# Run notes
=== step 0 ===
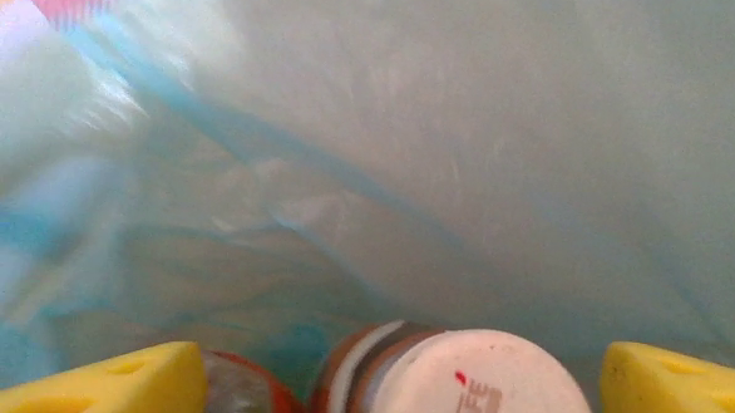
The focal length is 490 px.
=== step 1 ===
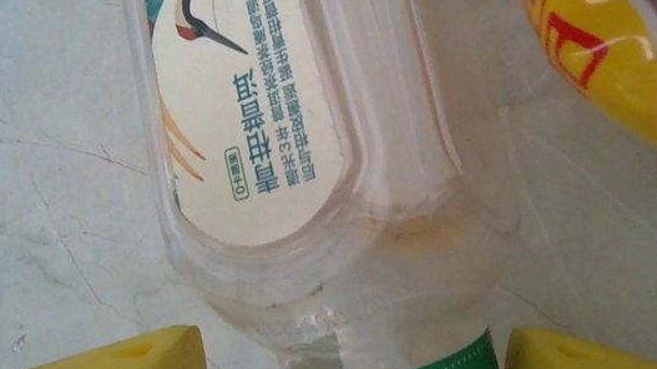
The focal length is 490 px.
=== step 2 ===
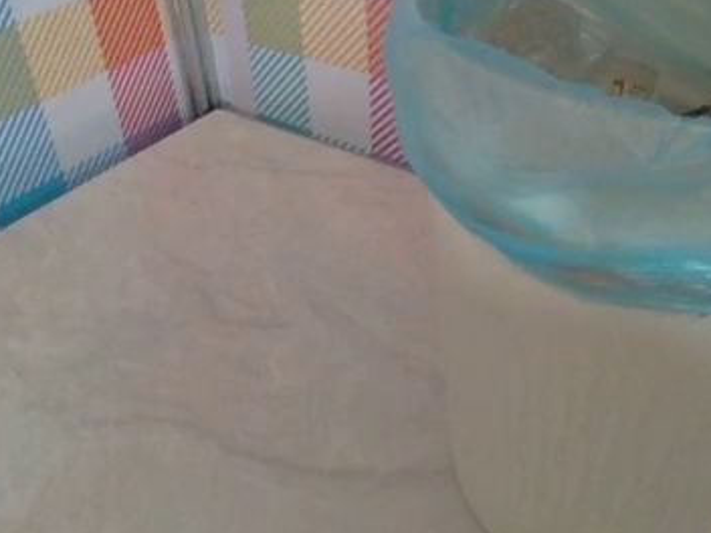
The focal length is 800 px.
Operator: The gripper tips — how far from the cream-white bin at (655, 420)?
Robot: 10 in
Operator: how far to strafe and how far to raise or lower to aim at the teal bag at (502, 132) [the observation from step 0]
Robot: 1 in to the right / 1 in up
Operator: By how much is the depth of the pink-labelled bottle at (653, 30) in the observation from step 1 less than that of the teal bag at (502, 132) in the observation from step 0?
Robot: 3 in
